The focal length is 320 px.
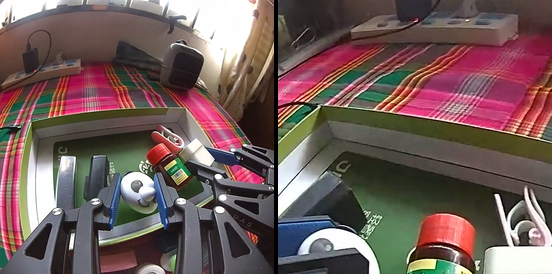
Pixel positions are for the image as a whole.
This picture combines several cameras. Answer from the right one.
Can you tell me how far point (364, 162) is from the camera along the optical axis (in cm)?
23.9

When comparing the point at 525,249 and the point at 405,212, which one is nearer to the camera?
the point at 525,249

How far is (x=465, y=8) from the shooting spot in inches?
16.79

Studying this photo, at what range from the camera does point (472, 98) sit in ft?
0.930

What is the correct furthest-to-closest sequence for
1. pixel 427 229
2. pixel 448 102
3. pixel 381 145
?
pixel 448 102 → pixel 381 145 → pixel 427 229

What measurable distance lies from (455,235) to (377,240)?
6.3 cm

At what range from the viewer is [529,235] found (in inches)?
5.36

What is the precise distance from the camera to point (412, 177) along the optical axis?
0.212 metres

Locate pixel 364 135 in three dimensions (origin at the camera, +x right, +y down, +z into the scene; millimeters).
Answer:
(-40, -3, 249)

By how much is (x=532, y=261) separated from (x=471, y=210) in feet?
0.250

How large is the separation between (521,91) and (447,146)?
116mm

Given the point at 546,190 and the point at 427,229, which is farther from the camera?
the point at 546,190

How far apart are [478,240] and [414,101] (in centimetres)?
17.1

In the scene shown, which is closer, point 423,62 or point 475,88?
point 475,88

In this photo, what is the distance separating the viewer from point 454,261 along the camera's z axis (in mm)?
123

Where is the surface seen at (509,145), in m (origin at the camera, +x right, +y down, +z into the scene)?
(0.053, 0.004, 0.175)

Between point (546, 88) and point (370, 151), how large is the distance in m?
0.169

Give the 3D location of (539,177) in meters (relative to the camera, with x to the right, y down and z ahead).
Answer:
(0.072, 0.023, 0.173)

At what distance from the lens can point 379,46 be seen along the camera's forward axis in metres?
0.476

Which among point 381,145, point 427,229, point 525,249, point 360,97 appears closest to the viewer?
point 525,249

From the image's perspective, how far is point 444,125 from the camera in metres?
0.197

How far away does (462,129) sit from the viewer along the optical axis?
0.623 ft

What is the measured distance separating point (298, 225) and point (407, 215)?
0.225ft
